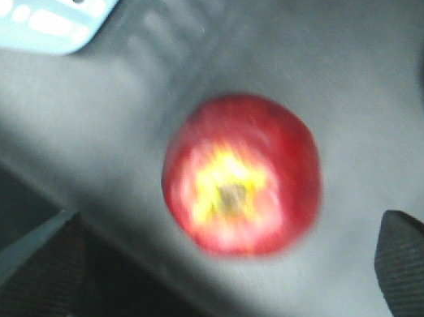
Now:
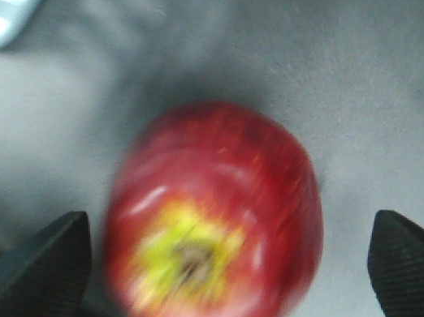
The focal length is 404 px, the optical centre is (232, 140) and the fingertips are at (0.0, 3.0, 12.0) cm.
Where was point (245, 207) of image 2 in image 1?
[268, 157]
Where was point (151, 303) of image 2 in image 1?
[201, 222]
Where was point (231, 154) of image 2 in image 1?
[258, 124]
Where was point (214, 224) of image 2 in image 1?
[246, 168]
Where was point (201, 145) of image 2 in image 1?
[237, 118]
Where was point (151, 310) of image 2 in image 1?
[202, 228]
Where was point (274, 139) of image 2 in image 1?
[288, 118]
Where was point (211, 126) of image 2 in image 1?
[244, 106]
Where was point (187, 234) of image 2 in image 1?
[227, 176]
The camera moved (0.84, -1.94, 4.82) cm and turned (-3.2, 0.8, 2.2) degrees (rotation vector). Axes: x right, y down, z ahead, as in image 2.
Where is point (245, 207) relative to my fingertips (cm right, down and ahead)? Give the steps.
In image 1: (268, 157)
Lens distortion: small
Without the rotation = (268, 157) rotated by (3.2, -0.8, -2.2) degrees = (262, 133)
Parallax in y = 133 - 207 = -74 px
Pixels from centre = 133 - 140 = -7 px
Depth = (focal length * move down - pixels from centre * move ahead) / parallax = (404 * (-1.94) - (-7) * 4.82) / (-74) = (-783.76 - (-33.74)) / (-74) = -750.02 / (-74) = 10.1 cm
Right of the camera = (x - centre x) * depth / focal length = (245 - 232) * 10.1 / 404 = 0.3 cm
Down from the camera = (y - centre y) * depth / focal length = (207 - 140) * 10.1 / 404 = 1.7 cm
From the fingertips = (right, down, depth) - fingertips = (0.3, 1.7, 10.1) - (0.0, 3.0, 12.0) = (0.3, -1.3, -1.9) cm
Between the fingers? no
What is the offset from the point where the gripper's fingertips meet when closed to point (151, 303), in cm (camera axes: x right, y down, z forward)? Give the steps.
In image 1: (201, 222)
Lens distortion: small
Without the rotation = (201, 222) rotated by (3.2, -0.8, -2.2) degrees = (198, 200)
Parallax in y = 200 - 303 = -103 px
Pixels from centre = 200 - 140 = 60 px
Depth = (focal length * move down - pixels from centre * move ahead) / parallax = (404 * (-1.94) - 60 * 4.82) / (-103) = (-783.76 - 289.2) / (-103) = -1072.96 / (-103) = 10.4 cm
Right of the camera = (x - centre x) * depth / focal length = (151 - 232) * 10.4 / 404 = -2.1 cm
Down from the camera = (y - centre y) * depth / focal length = (303 - 140) * 10.4 / 404 = 4.2 cm
From the fingertips = (right, down, depth) - fingertips = (-2.1, 4.2, 10.4) - (0.0, 3.0, 12.0) = (-2.1, 1.2, -1.6) cm
Between the fingers? maybe
